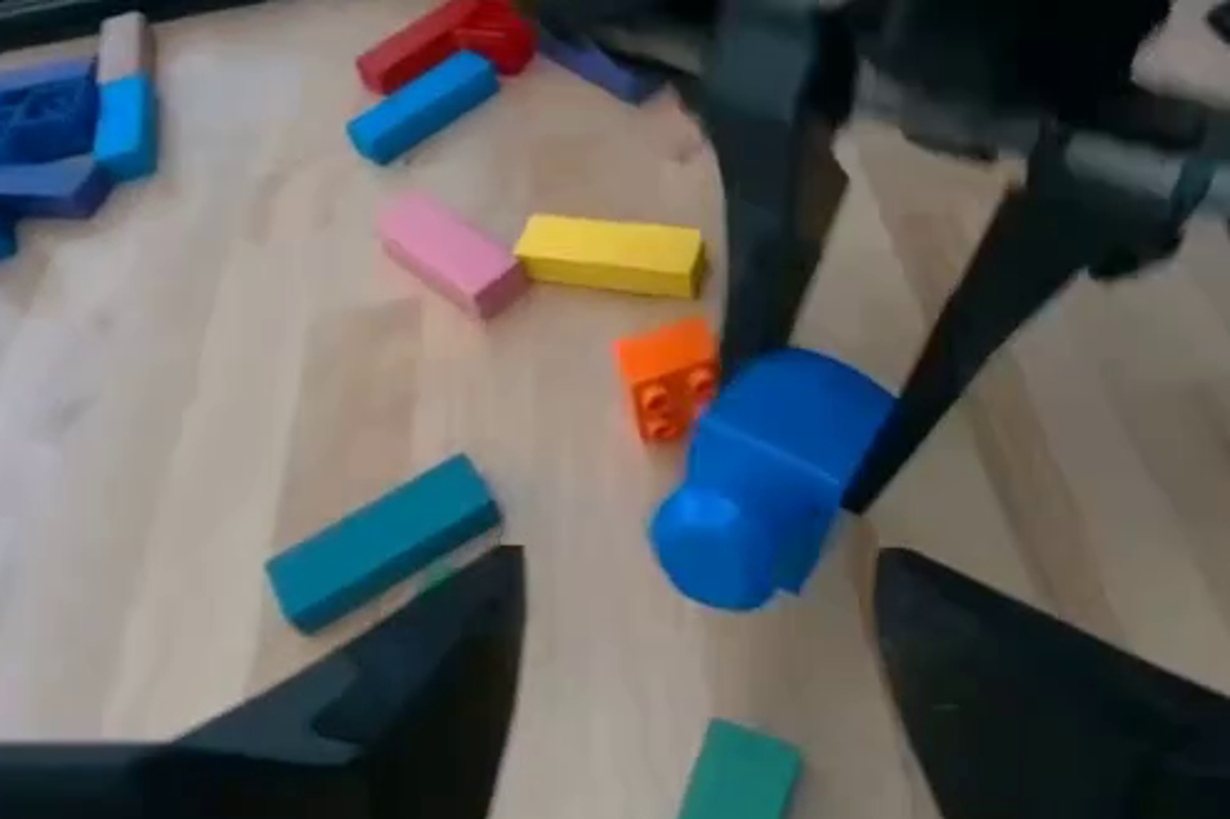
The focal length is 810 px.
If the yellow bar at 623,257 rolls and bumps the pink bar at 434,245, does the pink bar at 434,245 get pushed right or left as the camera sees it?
left

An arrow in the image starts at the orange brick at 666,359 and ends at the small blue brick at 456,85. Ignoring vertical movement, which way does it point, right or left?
left

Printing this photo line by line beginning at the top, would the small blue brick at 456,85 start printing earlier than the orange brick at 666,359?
yes

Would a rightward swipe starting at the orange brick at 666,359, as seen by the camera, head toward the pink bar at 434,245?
no

